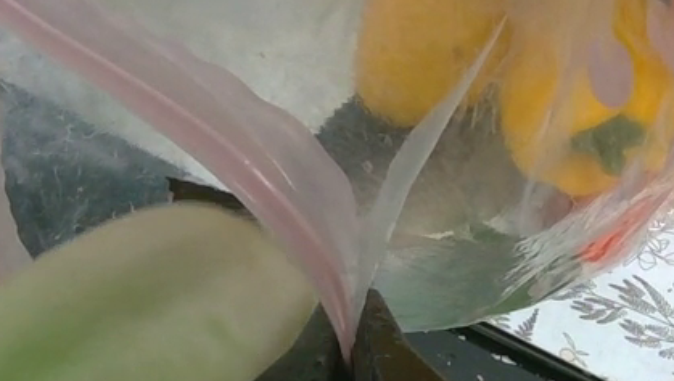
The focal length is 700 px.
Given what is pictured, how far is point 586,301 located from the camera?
37.2cm

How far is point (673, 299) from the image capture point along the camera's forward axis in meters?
0.346

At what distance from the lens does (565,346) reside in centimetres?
38.6

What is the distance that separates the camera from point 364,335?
0.111m

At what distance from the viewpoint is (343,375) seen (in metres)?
0.092

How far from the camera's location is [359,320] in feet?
0.387
